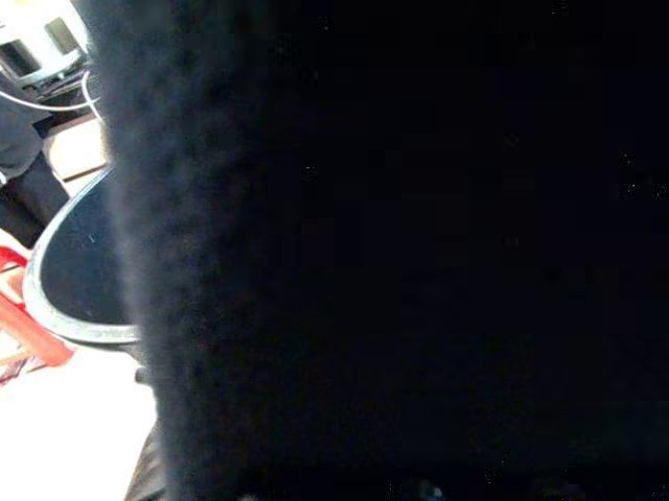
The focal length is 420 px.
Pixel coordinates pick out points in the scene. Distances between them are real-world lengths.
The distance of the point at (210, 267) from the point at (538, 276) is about 5 cm.
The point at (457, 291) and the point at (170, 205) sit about 4 cm from each other.
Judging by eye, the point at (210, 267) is 6 cm from the camera.
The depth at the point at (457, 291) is 6 cm.
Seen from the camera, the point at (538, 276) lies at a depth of 6 cm.
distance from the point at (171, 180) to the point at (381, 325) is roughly 4 cm
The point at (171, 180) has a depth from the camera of 6 cm.
